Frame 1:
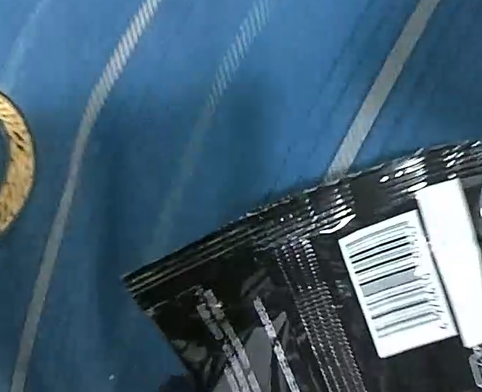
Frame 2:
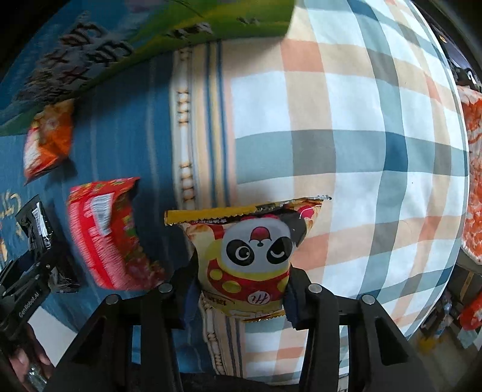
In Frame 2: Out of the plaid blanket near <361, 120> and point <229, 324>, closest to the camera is the plaid blanket near <361, 120>.
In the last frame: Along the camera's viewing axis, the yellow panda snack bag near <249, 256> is 7.6 centimeters out.
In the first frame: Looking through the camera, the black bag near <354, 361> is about 9.0 centimeters away.
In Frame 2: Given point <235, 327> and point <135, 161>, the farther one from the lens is point <235, 327>.
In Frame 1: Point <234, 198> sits 9.8 centimeters from the camera.
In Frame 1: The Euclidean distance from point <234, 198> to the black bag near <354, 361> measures 4.4 centimeters.
